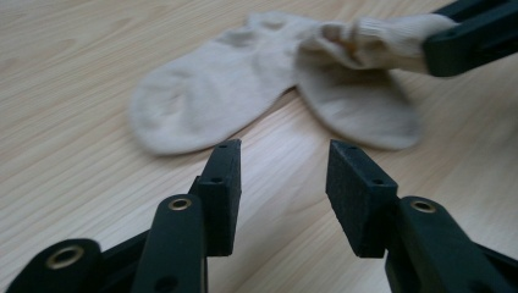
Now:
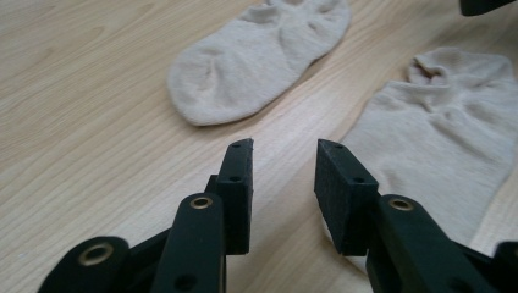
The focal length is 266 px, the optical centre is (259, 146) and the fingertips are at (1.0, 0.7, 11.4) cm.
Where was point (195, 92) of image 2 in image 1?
[158, 117]
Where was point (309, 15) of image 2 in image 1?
[287, 41]
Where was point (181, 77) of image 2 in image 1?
[145, 100]
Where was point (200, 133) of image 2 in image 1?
[160, 162]
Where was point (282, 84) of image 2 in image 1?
[252, 113]
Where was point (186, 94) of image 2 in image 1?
[148, 119]
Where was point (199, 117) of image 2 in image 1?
[160, 145]
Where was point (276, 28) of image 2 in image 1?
[252, 53]
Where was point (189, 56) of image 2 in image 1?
[157, 78]
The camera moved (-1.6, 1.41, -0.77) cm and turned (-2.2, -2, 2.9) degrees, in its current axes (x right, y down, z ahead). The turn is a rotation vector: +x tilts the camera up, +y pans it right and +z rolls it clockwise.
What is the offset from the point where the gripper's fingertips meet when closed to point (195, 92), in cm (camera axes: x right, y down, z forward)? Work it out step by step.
Same point in image 1: (158, 117)
Lens distortion: small
Without the rotation = (158, 117) rotated by (2.2, 2, -2.9) degrees = (166, 112)
Shift in x = 166 - 195 = -29 px
Pixels from centre = 166 - 259 = -93 px
Depth = (focal length × move right - pixels from centre × move ahead) / shift = (266 × (-1.6) - (-93) × (-0.77)) / (-29) = (-425.6 - 71.61) / (-29) = -497.21 / (-29) = 17.1 cm
Right of the camera = (x - centre x) × depth / focal length = (195 - 259) × 17.1 / 266 = -4.1 cm
Down from the camera = (y - centre y) × depth / focal length = (92 - 146) × 17.1 / 266 = -3.5 cm
Offset = (right, down, depth) - fingertips = (-4.1, -3.5, 17.1) - (1.0, 0.7, 11.4) = (-5.1, -4.2, 5.7) cm
Between the fingers? no
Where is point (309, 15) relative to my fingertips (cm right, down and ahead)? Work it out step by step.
Same point in image 1: (287, 41)
Lens distortion: small
Without the rotation = (287, 41) rotated by (2.2, 2, -2.9) degrees = (291, 27)
Shift in x = 291 - 309 = -18 px
Pixels from centre = 291 - 259 = 32 px
Depth = (focal length × move right - pixels from centre × move ahead) / shift = (266 × (-1.6) - 32 × (-0.77)) / (-18) = (-425.6 - (-24.64)) / (-18) = -400.96 / (-18) = 22.3 cm
Right of the camera ≈ 4.3 cm
Down from the camera ≈ -11.1 cm
Offset = (right, down, depth) - fingertips = (4.3, -11.1, 22.3) - (1.0, 0.7, 11.4) = (3.3, -11.8, 10.9) cm
Between the fingers? no
